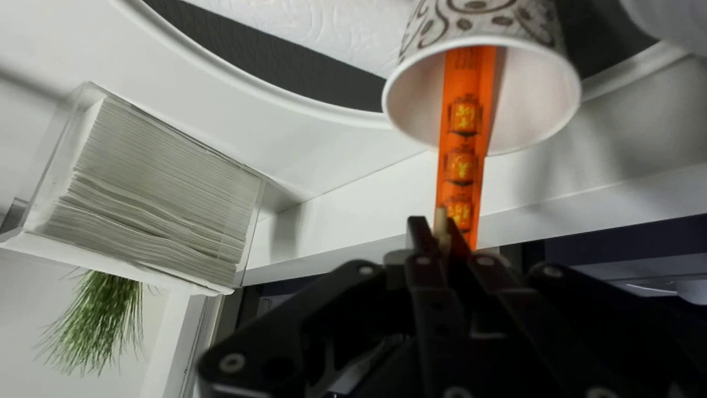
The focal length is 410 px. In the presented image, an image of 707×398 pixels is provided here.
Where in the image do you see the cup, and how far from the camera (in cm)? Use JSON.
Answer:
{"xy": [530, 105], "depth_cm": 20.8}

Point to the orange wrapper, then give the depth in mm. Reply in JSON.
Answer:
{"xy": [463, 132], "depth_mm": 221}

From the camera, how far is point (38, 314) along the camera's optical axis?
1.051 meters

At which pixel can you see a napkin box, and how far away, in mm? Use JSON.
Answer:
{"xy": [149, 194], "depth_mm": 499}

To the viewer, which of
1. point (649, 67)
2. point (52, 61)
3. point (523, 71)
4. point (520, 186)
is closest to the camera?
point (523, 71)

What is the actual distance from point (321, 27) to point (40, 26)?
0.315 meters

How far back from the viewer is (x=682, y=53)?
28.1 centimetres

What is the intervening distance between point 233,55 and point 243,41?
2.1 cm

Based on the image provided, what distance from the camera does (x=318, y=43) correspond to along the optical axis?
255mm

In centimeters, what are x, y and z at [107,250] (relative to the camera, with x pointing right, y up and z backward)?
(-27.8, -5.6, -45.4)

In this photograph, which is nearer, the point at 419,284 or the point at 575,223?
the point at 419,284

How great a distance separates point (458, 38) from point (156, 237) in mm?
458

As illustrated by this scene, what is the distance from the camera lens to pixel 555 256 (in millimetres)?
544

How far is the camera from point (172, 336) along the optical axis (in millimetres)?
1127

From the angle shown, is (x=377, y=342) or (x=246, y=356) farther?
(x=377, y=342)

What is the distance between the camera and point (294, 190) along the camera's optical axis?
671 millimetres

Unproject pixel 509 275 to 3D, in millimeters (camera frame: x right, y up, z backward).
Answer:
(45, -22, -120)

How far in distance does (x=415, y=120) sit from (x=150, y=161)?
40.4 centimetres

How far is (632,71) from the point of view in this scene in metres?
0.306

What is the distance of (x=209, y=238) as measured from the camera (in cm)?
55.2
